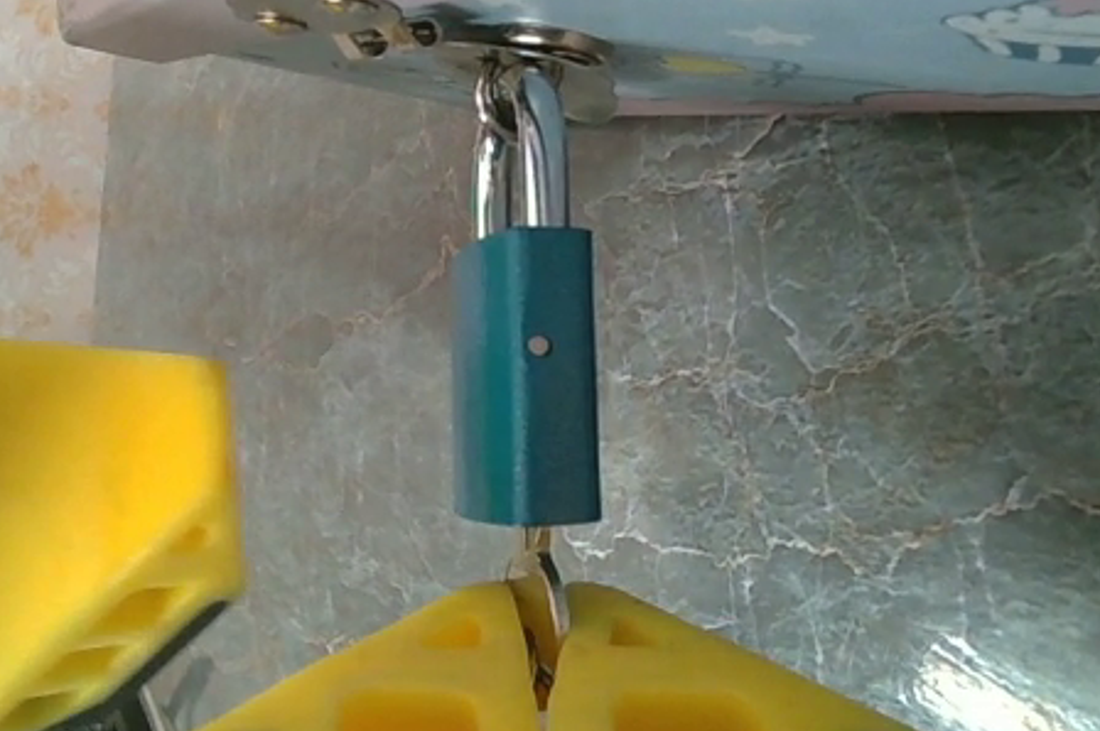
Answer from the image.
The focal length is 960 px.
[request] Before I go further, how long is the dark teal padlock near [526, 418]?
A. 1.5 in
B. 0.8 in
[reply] A
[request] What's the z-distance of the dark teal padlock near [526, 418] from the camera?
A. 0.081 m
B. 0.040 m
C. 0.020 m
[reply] A
